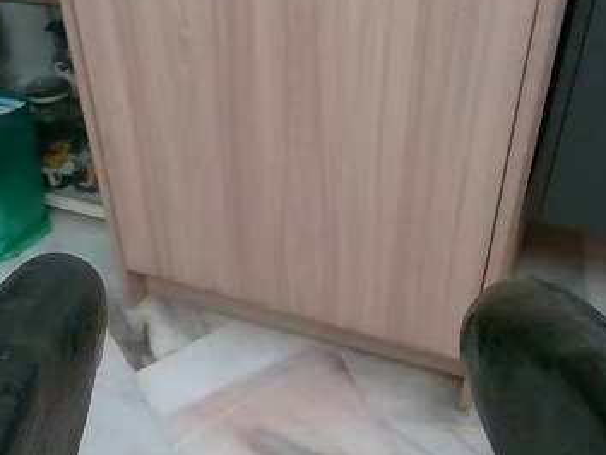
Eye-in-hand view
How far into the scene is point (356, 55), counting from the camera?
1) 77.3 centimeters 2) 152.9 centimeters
1)

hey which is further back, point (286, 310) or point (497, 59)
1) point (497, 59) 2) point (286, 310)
2)

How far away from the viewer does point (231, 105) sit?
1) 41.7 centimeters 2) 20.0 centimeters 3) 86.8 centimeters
3)

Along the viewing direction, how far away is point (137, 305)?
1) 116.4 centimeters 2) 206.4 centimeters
1)

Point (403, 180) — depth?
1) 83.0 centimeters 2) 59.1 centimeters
1)

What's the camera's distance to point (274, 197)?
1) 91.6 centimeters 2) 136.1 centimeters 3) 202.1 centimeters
1)

